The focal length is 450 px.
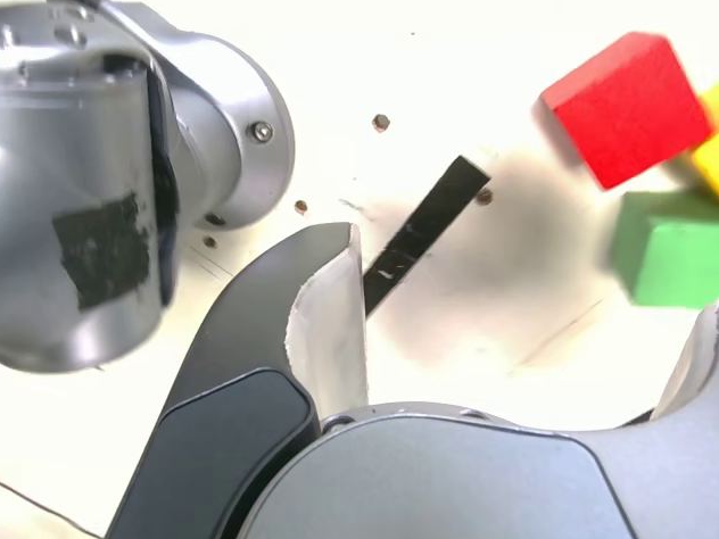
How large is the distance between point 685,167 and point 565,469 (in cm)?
20.4

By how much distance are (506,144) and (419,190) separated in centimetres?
4.8

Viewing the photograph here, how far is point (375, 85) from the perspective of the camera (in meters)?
0.211

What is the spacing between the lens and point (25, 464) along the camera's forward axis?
1.657ft

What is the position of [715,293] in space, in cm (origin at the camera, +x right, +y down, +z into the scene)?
(14.9, 1.0, 18.6)

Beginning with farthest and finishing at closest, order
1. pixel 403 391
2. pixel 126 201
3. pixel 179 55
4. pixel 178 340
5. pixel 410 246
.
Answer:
pixel 178 340
pixel 403 391
pixel 410 246
pixel 179 55
pixel 126 201

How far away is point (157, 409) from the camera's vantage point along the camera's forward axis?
0.390 metres

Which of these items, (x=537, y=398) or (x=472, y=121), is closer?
(x=472, y=121)

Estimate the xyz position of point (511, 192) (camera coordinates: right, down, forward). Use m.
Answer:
(0.076, -0.039, 0.223)

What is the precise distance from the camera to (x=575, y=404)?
28.2cm

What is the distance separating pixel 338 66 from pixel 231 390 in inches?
7.16

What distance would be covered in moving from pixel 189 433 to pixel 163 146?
12.6cm

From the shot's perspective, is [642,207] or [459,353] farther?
[459,353]

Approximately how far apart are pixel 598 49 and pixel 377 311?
0.176 metres

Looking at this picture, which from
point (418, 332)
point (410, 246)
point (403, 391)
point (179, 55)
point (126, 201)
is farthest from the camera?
point (403, 391)

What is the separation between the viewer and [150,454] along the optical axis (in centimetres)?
6.4

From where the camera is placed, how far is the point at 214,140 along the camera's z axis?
20.1cm

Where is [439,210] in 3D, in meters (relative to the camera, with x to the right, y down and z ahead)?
(0.043, -0.031, 0.236)

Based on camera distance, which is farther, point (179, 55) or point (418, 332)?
point (418, 332)

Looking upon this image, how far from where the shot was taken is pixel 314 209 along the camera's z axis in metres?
0.253

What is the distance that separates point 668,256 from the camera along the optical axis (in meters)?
0.183

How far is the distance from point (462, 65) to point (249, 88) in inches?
3.93

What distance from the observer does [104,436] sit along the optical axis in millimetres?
433
